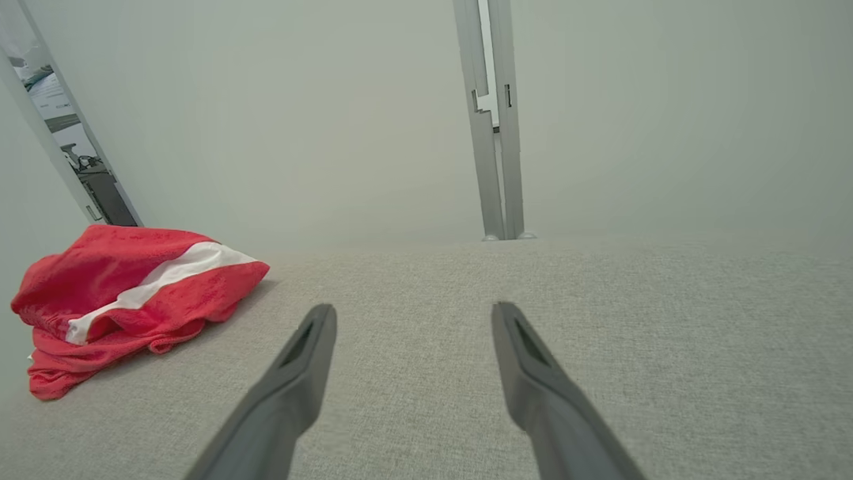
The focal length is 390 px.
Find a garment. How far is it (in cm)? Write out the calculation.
Position in the image: (119, 295)
Edge pixels: (105, 225), (160, 353)
Size in the image = √((160 - 105)² + (353 - 225)²) = 139 px
Real size ≈ 14.0 cm
Distance = focal length × real size / size in the image = 390 × 14.0 / 139 = 39.3 cm
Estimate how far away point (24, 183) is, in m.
0.73
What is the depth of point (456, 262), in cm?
41.7
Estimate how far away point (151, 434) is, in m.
0.30
